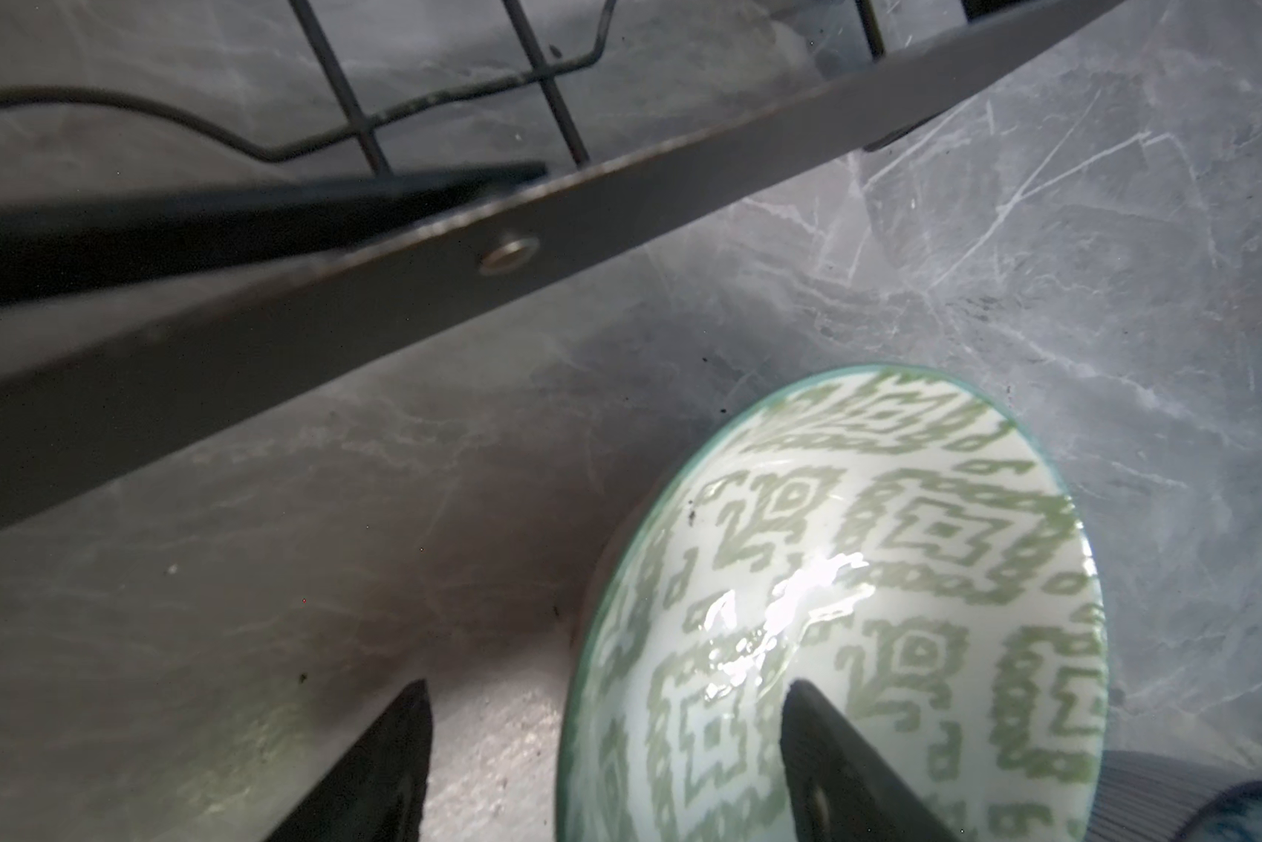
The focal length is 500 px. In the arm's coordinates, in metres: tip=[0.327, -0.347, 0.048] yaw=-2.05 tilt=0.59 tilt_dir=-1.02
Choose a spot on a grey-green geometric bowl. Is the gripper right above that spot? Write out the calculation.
Grey-green geometric bowl: at (863, 548)
Going straight down, the gripper lands at: (563, 646)
Error right in the picture ~ 0.077 m
Error up in the picture ~ 0.021 m
Picture right, in the arm's axes = (cos(yaw), sin(yaw)) = (cos(-2.05), sin(-2.05)) = (-0.461, -0.887)
Picture up, in the arm's axes = (-sin(yaw), cos(yaw)) = (0.887, -0.461)
Move = error right * picture right + error up * picture up = 0.077 * (-0.461, -0.887) + 0.021 * (0.887, -0.461) = (-0.017, -0.078) m
Goal = tip + move = (0.327, -0.347) + (-0.017, -0.078) = (0.310, -0.425) m
Distance to move = sqrt((-0.017)**2 + (-0.078)**2) = 0.080 m
Lined up (within 0.02 m)? 0.080 >= 0.02, so no
